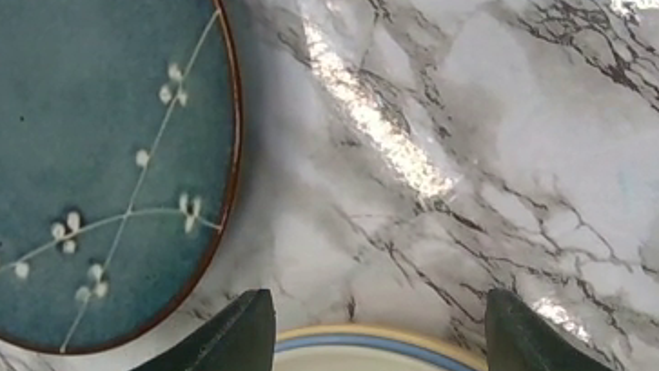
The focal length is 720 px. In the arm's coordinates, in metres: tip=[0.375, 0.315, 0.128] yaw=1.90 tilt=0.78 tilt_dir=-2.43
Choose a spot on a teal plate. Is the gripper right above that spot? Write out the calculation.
Teal plate: pixel (35, 59)
Spot straight below the gripper: (495, 222)
Error right in the picture ≈ -0.195 m
Error up in the picture ≈ 0.061 m
Picture right, in the arm's axes = (cos(yaw), sin(yaw)) = (cos(1.90), sin(1.90)) = (-0.323, 0.946)
Picture up, in the arm's axes = (-sin(yaw), cos(yaw)) = (-0.946, -0.323)
Move = error right × picture right + error up × picture up = -0.195 × (-0.323, 0.946) + 0.061 × (-0.946, -0.323) = (0.005, -0.204) m
Goal = tip + move = (0.375, 0.315) + (0.005, -0.204) = (0.380, 0.111) m
Distance to move = √(0.005² + (-0.204)²) = 0.204 m
Lined up (within 0.02 m)? 0.204 ≥ 0.02, so no
